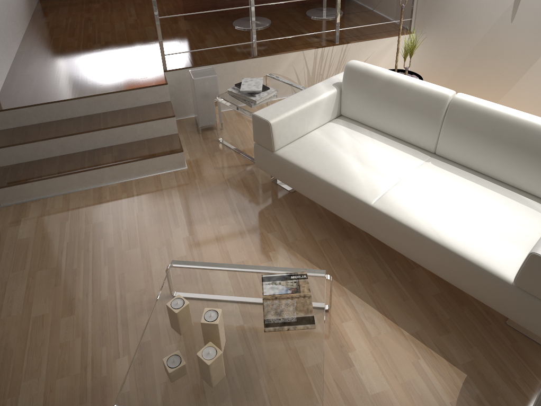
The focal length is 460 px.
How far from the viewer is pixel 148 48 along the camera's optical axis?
399 cm

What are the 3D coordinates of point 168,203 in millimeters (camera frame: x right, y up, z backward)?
(-655, 1, -3011)

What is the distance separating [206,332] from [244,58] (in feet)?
8.31

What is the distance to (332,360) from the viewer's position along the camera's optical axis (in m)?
2.14

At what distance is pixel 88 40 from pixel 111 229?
2308 mm

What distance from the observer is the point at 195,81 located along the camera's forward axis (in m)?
3.39

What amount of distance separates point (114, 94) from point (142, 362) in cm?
211

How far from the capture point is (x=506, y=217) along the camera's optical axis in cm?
220

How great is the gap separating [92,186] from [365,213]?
186cm

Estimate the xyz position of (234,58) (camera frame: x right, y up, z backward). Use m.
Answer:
(-0.30, 1.19, -3.73)

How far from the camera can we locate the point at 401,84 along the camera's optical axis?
104 inches

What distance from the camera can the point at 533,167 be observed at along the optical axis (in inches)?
88.8

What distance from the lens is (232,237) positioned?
2746 mm

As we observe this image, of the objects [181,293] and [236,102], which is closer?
[181,293]

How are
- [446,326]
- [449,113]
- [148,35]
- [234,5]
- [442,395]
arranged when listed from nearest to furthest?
1. [442,395]
2. [446,326]
3. [449,113]
4. [148,35]
5. [234,5]

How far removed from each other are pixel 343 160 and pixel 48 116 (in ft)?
7.03

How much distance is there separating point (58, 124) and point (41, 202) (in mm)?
576

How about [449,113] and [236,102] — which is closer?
[449,113]

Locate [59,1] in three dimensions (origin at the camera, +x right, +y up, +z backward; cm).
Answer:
(-261, 246, -541)

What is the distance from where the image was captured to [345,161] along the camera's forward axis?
260cm

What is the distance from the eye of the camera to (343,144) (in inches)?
108

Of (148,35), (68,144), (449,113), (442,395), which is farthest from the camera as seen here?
(148,35)

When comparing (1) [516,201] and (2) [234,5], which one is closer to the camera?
(1) [516,201]
